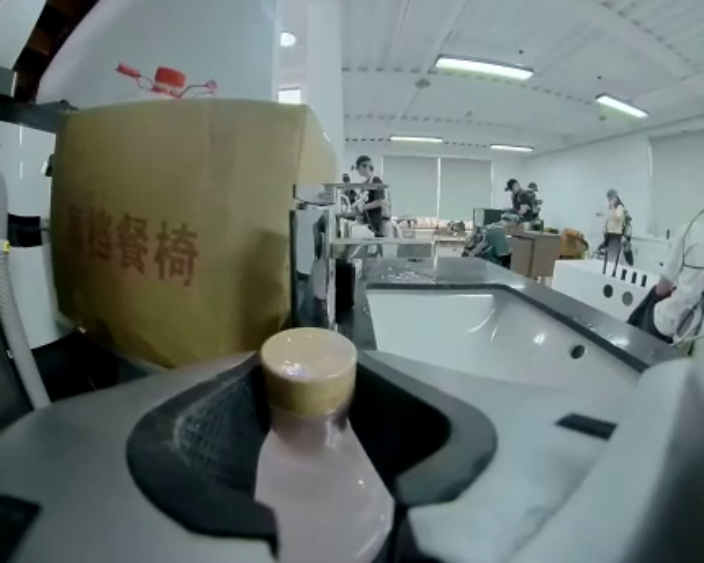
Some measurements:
The difference in camera distance, the surface at (x=490, y=151) minus the surface at (x=167, y=221), is 179 inches.
Looking through the camera, the surface at (x=462, y=187) is about 198 inches away.
Checking the surface at (x=308, y=210) against the surface at (x=491, y=121), the farther from the camera turns out to be the surface at (x=491, y=121).
The distance from the camera to the surface at (x=126, y=262) is 12 inches.
The camera is separated from the surface at (x=185, y=231) by 11 inches.
